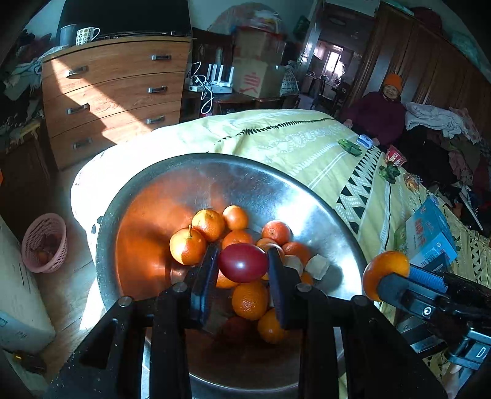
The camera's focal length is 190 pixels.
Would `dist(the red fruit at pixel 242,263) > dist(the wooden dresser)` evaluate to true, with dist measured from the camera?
no
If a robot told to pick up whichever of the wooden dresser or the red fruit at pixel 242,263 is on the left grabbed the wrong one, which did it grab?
the red fruit
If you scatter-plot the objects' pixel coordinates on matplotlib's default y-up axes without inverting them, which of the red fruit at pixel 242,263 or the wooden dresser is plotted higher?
the red fruit
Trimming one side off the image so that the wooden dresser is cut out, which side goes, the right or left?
left
